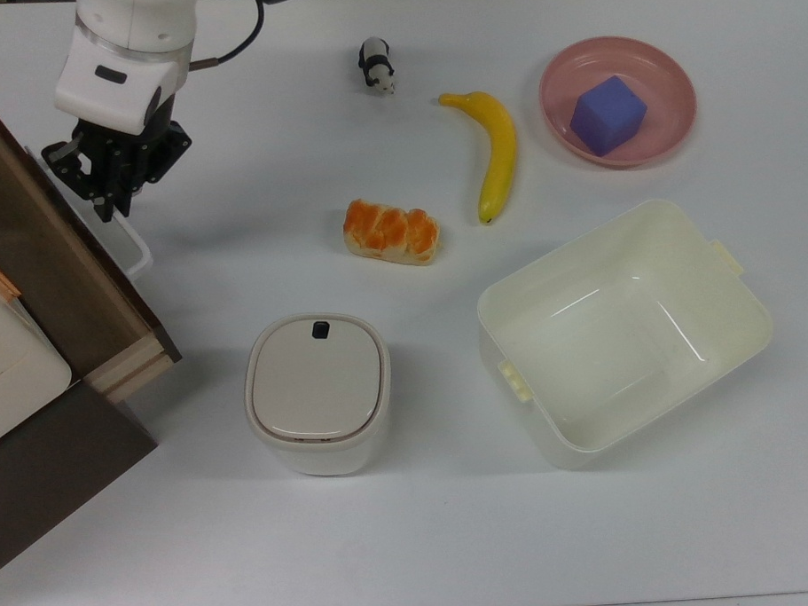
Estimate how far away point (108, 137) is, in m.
0.653
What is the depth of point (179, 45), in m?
0.602
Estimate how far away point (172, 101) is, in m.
0.661
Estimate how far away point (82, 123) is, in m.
0.655
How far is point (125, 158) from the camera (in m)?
0.708
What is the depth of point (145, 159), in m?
0.717
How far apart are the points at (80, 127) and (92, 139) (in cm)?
1.4
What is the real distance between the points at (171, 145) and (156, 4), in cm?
19.9
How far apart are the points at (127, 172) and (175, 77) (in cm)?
16.7
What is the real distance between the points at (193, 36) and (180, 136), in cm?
14.1
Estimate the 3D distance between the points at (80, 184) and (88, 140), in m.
0.050
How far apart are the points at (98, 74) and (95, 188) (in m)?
0.170
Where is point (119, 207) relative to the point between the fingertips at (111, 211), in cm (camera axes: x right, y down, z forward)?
0.8, -0.4, 0.0
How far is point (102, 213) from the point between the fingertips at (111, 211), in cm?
1.7
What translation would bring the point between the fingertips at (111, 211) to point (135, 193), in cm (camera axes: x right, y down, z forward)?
2.7, -1.6, -1.0
